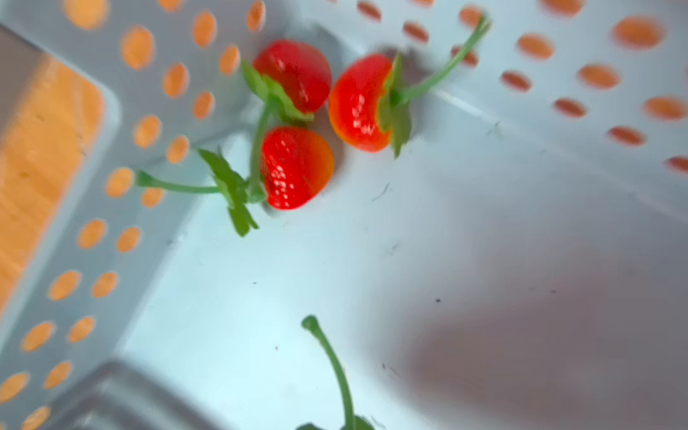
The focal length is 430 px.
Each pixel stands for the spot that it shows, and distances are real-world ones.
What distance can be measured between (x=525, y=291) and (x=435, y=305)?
27 millimetres

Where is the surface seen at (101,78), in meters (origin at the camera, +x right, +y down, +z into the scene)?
(-0.054, -0.028, 0.095)

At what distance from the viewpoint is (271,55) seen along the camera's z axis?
0.136 m

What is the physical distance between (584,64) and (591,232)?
52 mm

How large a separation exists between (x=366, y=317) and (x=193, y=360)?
0.199 ft

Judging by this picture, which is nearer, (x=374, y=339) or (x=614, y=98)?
(x=614, y=98)

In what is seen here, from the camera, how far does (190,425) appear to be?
0.139m

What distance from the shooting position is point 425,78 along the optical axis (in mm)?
139

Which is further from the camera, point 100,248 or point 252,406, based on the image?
point 252,406

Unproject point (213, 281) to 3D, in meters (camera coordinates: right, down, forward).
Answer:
(-0.045, 0.021, 0.145)

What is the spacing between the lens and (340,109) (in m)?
0.132

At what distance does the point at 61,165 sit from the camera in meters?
0.165

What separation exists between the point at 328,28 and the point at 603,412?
13.7 centimetres

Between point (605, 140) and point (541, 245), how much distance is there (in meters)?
0.032

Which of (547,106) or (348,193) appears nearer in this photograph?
(547,106)

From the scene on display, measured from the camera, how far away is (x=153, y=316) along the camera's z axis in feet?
0.478

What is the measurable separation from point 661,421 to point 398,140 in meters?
0.104

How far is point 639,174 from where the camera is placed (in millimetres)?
122

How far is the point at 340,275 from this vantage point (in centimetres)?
13.9

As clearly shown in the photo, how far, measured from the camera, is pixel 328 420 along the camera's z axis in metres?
0.133

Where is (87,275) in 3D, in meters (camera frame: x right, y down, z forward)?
(-0.072, 0.016, 0.117)
